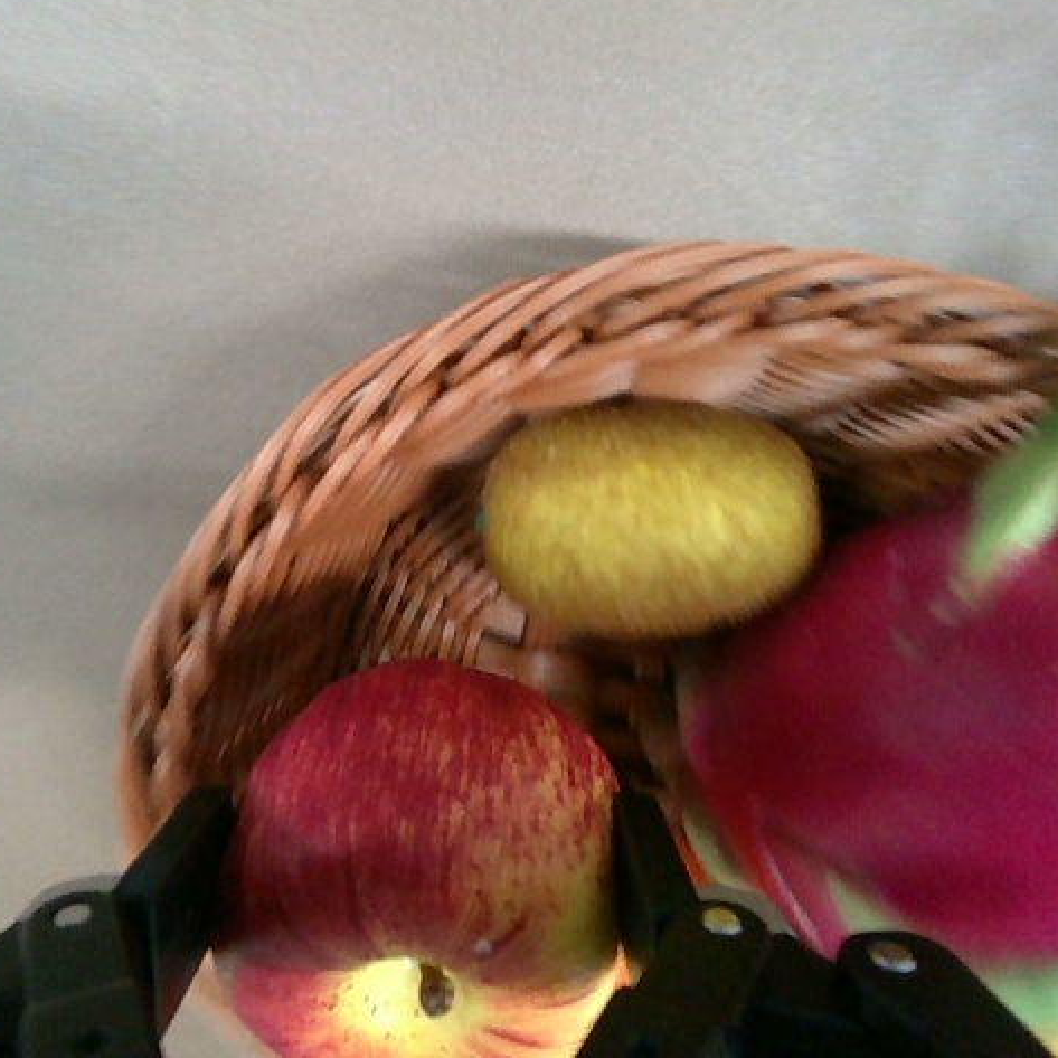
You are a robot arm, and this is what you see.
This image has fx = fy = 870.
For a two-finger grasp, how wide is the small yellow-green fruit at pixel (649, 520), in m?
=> From the image, the width of the small yellow-green fruit at pixel (649, 520) is estimated at 0.05m.
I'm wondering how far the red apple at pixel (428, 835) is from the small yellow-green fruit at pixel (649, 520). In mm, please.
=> In the real scene, the small yellow-green fruit at pixel (649, 520) and the red apple at pixel (428, 835) are separated by 66mm, point to point.
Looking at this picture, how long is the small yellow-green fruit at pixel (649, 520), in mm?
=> The span of the small yellow-green fruit at pixel (649, 520) along its longest direction is 67mm.
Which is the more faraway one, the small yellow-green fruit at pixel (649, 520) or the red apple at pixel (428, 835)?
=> When the small yellow-green fruit at pixel (649, 520) and the red apple at pixel (428, 835) are compared by camera distance, the farther is the small yellow-green fruit.
